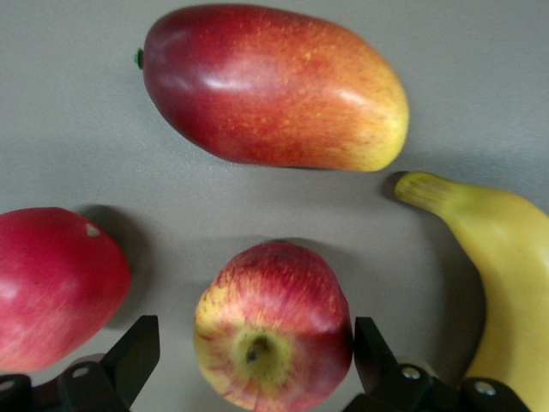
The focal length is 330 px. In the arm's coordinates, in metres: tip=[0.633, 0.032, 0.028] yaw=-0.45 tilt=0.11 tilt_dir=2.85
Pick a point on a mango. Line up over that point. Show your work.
Mango: pixel (274, 86)
Spot straight below the gripper: (256, 335)
Error right in the image: about 0.015 m
Error up in the image: about 0.113 m
Image right, in the arm's axes = (cos(yaw), sin(yaw)) = (cos(-0.45), sin(-0.45)) = (0.900, -0.435)
Image up, in the arm's axes = (-sin(yaw), cos(yaw)) = (0.435, 0.900)
Move = error right * image right + error up * image up = 0.015 * (0.900, -0.435) + 0.113 * (0.435, 0.900) = (0.063, 0.095) m
Target = tip + move = (0.633, 0.032) + (0.063, 0.095) = (0.696, 0.127) m
Distance to move = sqrt(0.063^2 + 0.095^2) = 0.114 m
Already lined up (within 0.02 m)? 0.114 >= 0.02, so no
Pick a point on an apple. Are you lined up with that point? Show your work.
Apple: pixel (270, 327)
Spot straight below the gripper: (256, 335)
Error right in the image: about 0.012 m
Error up in the image: about 0.019 m
Image right, in the arm's axes = (cos(yaw), sin(yaw)) = (cos(-0.45), sin(-0.45)) = (0.900, -0.435)
Image up, in the arm's axes = (-sin(yaw), cos(yaw)) = (0.435, 0.900)
Move = error right * image right + error up * image up = 0.012 * (0.900, -0.435) + 0.019 * (0.435, 0.900) = (0.019, 0.012) m
Target = tip + move = (0.633, 0.032) + (0.019, 0.012) = (0.652, 0.044) m
Distance to move = sqrt(0.019^2 + 0.012^2) = 0.022 m
Lined up (within 0.02 m)? 0.022 >= 0.02, so no
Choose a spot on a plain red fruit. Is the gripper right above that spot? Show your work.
Plain red fruit: pixel (51, 283)
Spot straight below the gripper: (256, 335)
Error right in the image: about -0.084 m
Error up in the image: about 0.035 m
Image right, in the arm's axes = (cos(yaw), sin(yaw)) = (cos(-0.45), sin(-0.45)) = (0.900, -0.435)
Image up, in the arm's axes = (-sin(yaw), cos(yaw)) = (0.435, 0.900)
Move = error right * image right + error up * image up = -0.084 * (0.900, -0.435) + 0.035 * (0.435, 0.900) = (-0.060, 0.068) m
Target = tip + move = (0.633, 0.032) + (-0.060, 0.068) = (0.573, 0.100) m
Distance to move = sqrt((-0.060)^2 + 0.068^2) = 0.091 m
Lined up (within 0.02 m)? 0.091 >= 0.02, so no
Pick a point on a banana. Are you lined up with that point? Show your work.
Banana: pixel (506, 257)
Spot straight below the gripper: (256, 335)
Error right in the image: about 0.115 m
Error up in the image: about 0.039 m
Image right, in the arm's axes = (cos(yaw), sin(yaw)) = (cos(-0.45), sin(-0.45)) = (0.900, -0.435)
Image up, in the arm's axes = (-sin(yaw), cos(yaw)) = (0.435, 0.900)
Move = error right * image right + error up * image up = 0.115 * (0.900, -0.435) + 0.039 * (0.435, 0.900) = (0.120, -0.015) m
Target = tip + move = (0.633, 0.032) + (0.120, -0.015) = (0.753, 0.017) m
Distance to move = sqrt(0.120^2 + (-0.015)^2) = 0.121 m
Lined up (within 0.02 m)? 0.121 >= 0.02, so no
